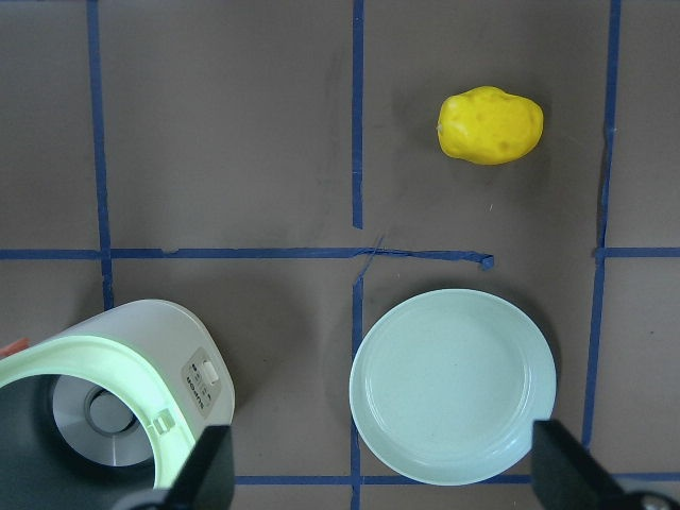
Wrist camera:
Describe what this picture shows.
A gripper is over a grey surface marked with blue tape lines, with a lumpy yellow object, a pale round plate and a white rounded container with a dark inside.
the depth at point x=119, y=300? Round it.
roughly 49 cm
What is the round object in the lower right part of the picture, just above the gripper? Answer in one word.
Plate
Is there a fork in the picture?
No, there is no fork.
